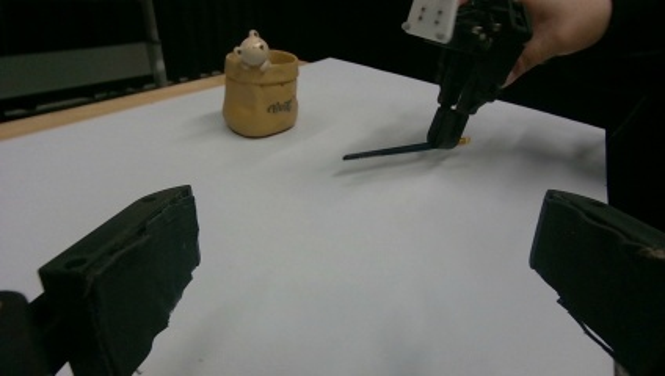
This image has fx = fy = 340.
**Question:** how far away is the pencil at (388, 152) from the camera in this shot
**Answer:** Approximately 33.9 cm.

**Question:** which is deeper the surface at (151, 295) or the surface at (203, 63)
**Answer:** The surface at (203, 63).

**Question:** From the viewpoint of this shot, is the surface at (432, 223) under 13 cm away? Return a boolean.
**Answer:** False

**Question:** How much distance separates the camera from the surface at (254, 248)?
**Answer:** Approximately 23.6 cm.

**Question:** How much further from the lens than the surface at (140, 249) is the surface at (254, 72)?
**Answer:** Approximately 27.4 cm.

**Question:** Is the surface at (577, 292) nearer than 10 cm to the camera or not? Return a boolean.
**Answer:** True

